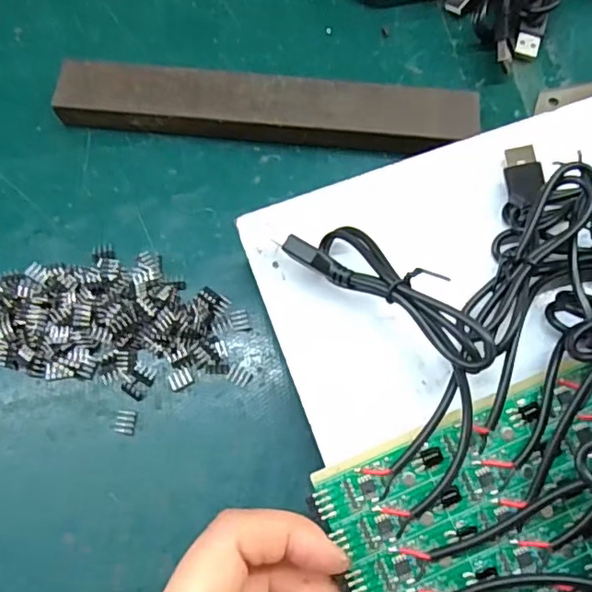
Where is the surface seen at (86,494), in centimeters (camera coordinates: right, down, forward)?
(-8.6, 8.1, 23.1)

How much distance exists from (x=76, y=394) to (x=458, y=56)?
25.7cm

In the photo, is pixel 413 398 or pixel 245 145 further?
pixel 245 145

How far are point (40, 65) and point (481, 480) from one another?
0.30 metres

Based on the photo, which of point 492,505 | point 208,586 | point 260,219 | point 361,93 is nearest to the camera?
point 208,586

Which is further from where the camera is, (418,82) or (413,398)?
(418,82)

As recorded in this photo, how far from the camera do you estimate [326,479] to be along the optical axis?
190 mm

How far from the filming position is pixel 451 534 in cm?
18.5

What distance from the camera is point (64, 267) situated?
0.26 metres

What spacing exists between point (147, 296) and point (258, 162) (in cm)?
8.9

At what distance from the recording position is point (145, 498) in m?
0.23

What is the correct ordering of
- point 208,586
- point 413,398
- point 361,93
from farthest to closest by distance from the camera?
point 361,93 → point 413,398 → point 208,586

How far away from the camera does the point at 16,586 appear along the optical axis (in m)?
0.22

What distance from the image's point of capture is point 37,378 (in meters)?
0.24

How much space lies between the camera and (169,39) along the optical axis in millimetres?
310

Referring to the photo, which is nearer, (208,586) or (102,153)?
(208,586)

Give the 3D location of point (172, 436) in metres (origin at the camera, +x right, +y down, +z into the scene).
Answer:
(-0.052, 0.060, 0.239)

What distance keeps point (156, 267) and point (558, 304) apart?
6.78 inches

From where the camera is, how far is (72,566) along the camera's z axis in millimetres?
222

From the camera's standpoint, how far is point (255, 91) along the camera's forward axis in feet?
0.91

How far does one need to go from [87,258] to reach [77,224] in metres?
0.02

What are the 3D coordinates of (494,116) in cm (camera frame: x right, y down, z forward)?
(10.2, -9.2, 28.5)

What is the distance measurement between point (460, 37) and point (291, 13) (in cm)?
9.5
